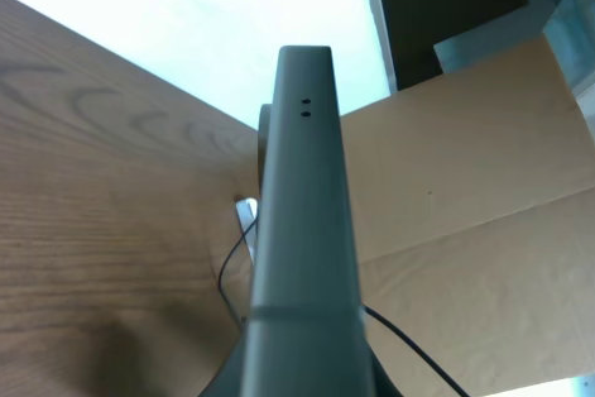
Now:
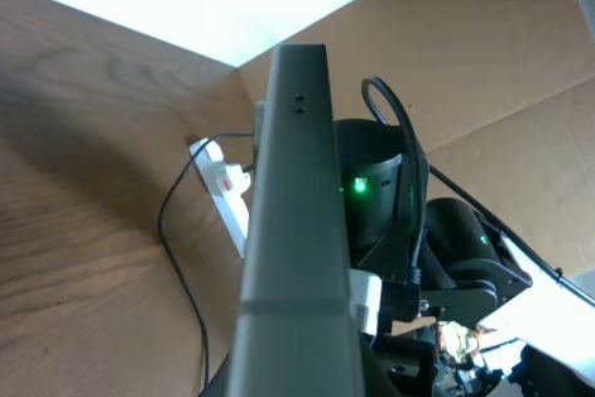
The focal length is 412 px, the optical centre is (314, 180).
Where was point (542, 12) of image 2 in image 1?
[552, 124]
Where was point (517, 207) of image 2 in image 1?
[524, 299]
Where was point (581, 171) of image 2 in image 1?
[587, 271]
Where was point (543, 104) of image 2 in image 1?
[552, 205]
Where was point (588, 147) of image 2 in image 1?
[593, 249]
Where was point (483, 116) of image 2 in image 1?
[495, 210]
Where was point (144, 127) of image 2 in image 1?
[203, 181]
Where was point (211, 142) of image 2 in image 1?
[253, 202]
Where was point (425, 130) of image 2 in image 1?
[441, 217]
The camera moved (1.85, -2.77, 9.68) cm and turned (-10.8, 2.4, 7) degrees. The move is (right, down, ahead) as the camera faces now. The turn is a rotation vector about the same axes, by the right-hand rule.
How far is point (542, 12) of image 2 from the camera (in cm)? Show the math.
In image 1: (552, 124)
Lens distortion: small
Without the rotation = (552, 124) rotated by (10.8, -2.4, -7) degrees = (527, 15)
Disparity in x = 527 − 542 = -15 px
Pixels from centre = 527 − 314 = 213 px
Depth = (focal length × move right − pixels from centre × move ahead) / disparity = (412 × 1.85 − 213 × 9.68) / (-15) = (762.2 − 2061.84) / (-15) = -1299.64 / (-15) = 86.6 cm
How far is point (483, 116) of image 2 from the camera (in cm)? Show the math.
In image 1: (495, 210)
Lens distortion: small
Without the rotation = (495, 210) rotated by (10.8, -2.4, -7) degrees = (474, 111)
Disparity in x = 474 − 483 = -9 px, too small to triangulate
Depth ≈ 92.5 cm
